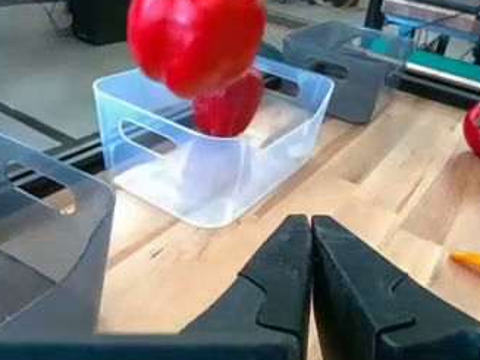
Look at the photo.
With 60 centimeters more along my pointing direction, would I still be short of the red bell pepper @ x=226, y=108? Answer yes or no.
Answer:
no
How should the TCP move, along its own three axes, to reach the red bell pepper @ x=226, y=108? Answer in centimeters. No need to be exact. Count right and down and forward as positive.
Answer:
-5, 5, 33
